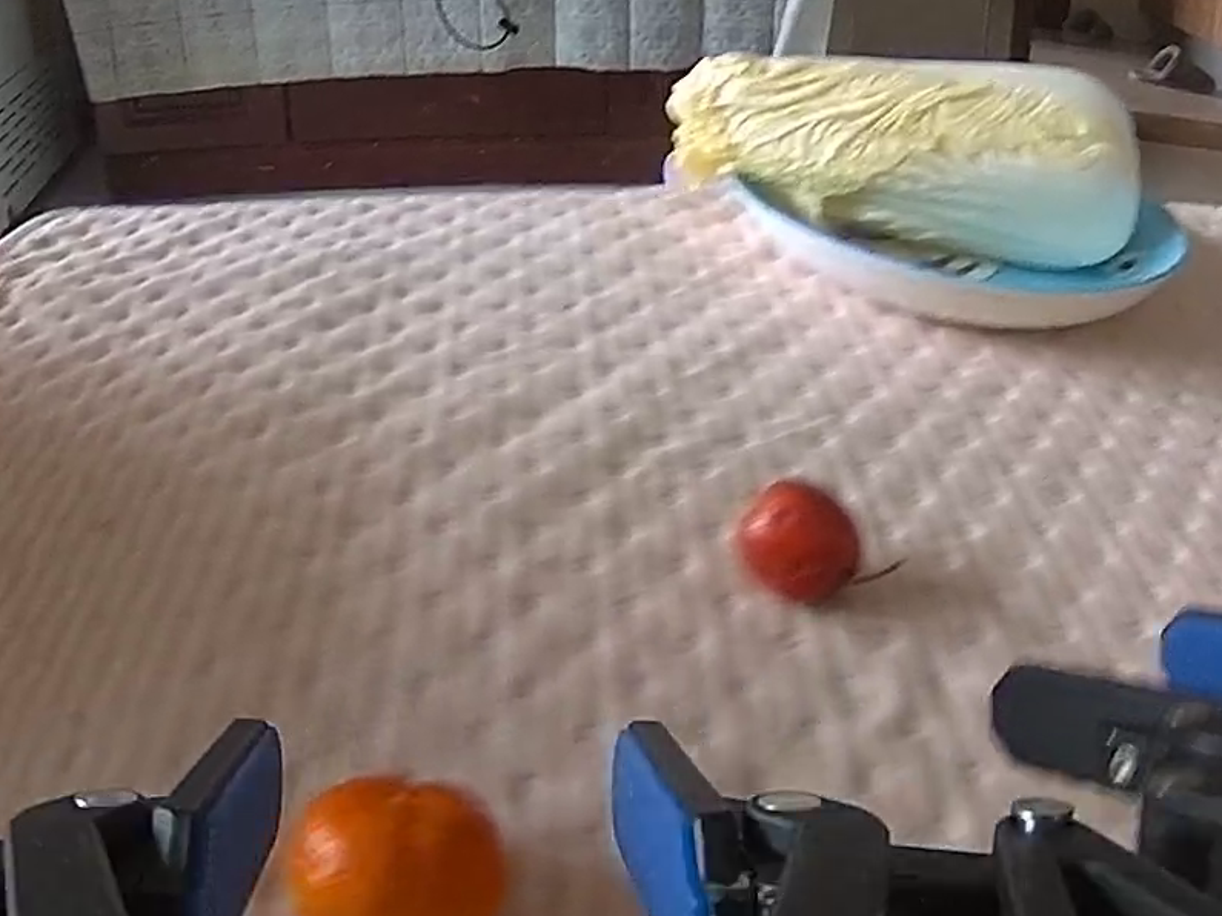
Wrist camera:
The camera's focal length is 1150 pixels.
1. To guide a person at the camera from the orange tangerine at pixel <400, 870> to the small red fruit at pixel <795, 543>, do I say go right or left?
right
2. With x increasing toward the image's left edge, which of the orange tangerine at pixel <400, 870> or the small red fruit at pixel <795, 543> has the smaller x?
the small red fruit
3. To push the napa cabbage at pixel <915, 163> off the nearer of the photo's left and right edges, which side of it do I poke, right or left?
left
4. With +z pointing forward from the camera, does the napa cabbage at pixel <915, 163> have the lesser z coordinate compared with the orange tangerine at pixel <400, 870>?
no
